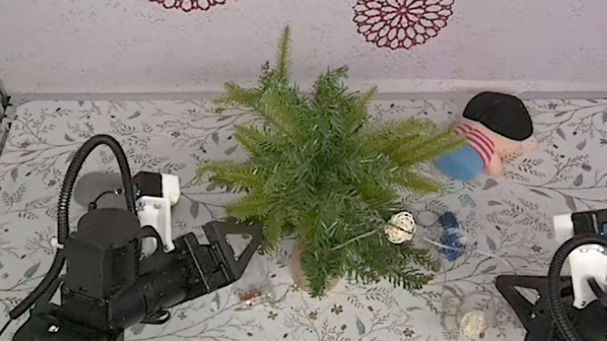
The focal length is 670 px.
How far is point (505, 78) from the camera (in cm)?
127.1
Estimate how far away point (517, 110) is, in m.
1.107
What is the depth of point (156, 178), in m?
0.737
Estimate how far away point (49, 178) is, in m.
1.127
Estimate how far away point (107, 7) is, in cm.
113.0
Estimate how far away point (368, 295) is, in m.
0.985
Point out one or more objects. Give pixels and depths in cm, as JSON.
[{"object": "small green christmas tree", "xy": [322, 173], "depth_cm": 76.9}, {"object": "plush doll striped shirt", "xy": [494, 127], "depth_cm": 109.1}]
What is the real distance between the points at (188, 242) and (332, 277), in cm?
19.5
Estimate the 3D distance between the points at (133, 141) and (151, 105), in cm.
8.5
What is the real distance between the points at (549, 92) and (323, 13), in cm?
46.6
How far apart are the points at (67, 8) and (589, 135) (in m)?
0.927
